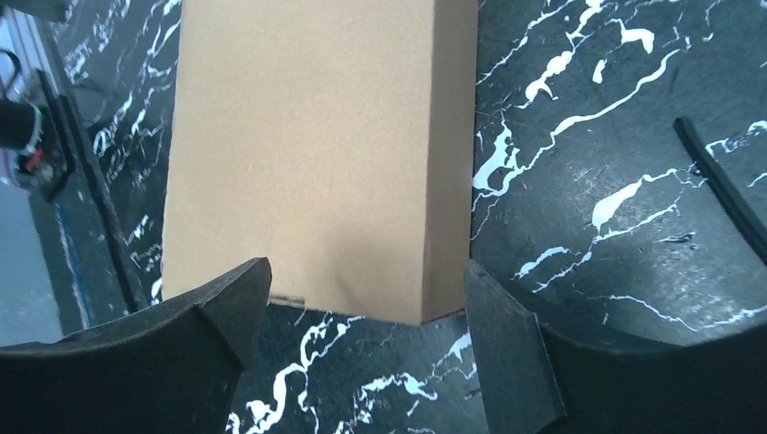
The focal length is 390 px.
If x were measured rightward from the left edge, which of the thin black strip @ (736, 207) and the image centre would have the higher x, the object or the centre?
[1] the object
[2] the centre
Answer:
[1] the object
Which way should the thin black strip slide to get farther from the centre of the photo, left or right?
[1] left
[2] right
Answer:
[2] right
